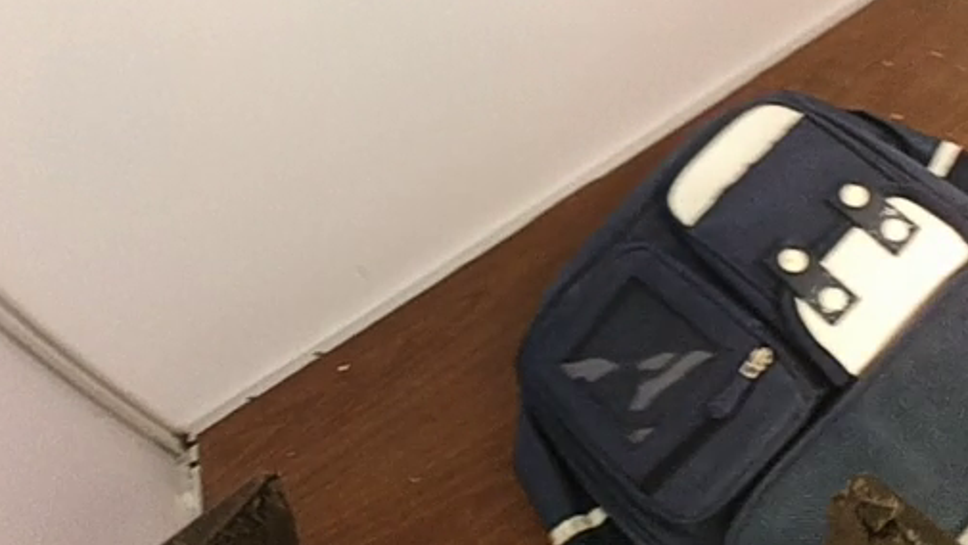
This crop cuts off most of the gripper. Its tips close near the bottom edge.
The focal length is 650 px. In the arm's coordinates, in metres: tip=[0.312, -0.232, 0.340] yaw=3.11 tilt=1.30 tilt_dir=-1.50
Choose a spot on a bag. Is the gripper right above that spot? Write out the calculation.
Bag: pixel (846, 340)
Going straight down, the gripper lands: below the image
Offset right in the image: about 0.088 m
Offset up in the image: about 0.156 m
Image right, in the arm's axes = (cos(yaw), sin(yaw)) = (cos(3.11), sin(3.11)) = (-1.000, 0.032)
Image up, in the arm's axes = (-sin(yaw), cos(yaw)) = (-0.032, -1.000)
Move = offset right * image right + offset up * image up = 0.088 * (-1.000, 0.032) + 0.156 * (-0.032, -1.000) = (-0.093, -0.153) m
Target = tip + move = (0.312, -0.232) + (-0.093, -0.153) = (0.219, -0.385) m
Distance to move = sqrt((-0.093)^2 + (-0.153)^2) = 0.179 m
Lined up (within 0.02 m)? 0.179 >= 0.02, so no
